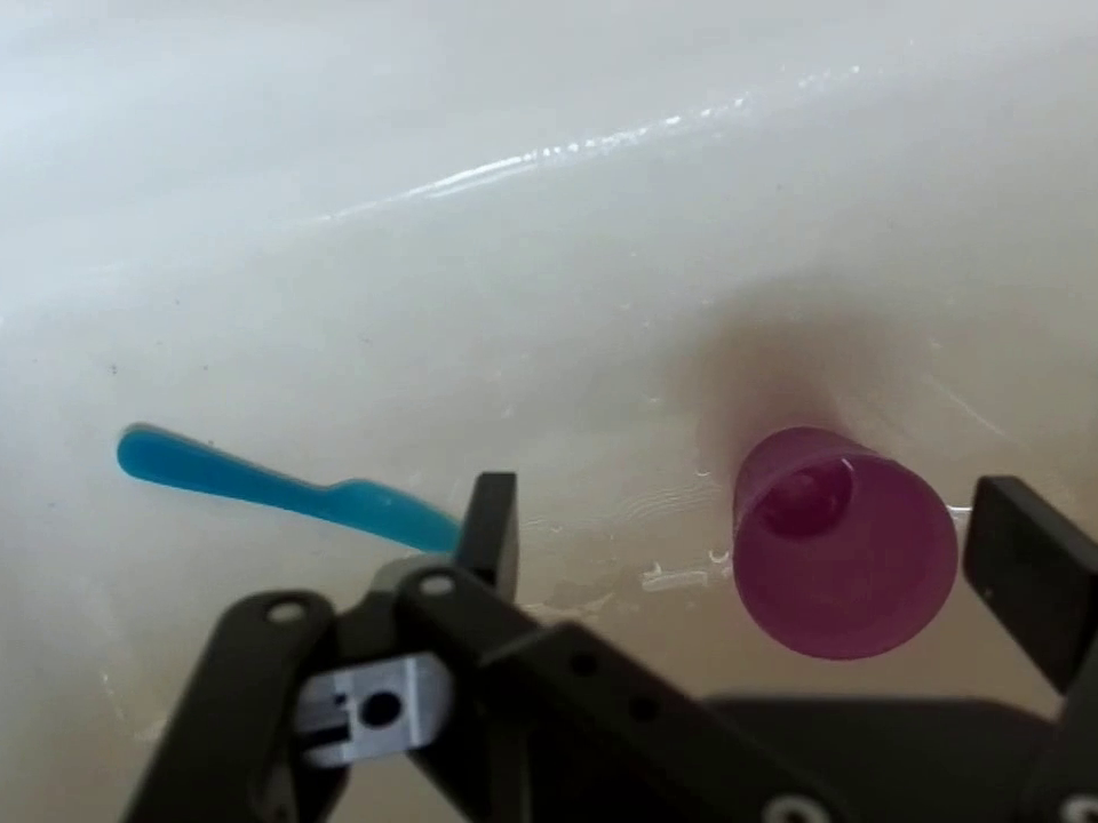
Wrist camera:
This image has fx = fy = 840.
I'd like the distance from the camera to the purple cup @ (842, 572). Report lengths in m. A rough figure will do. 0.34 metres
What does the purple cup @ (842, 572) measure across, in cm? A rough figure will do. 9 centimetres
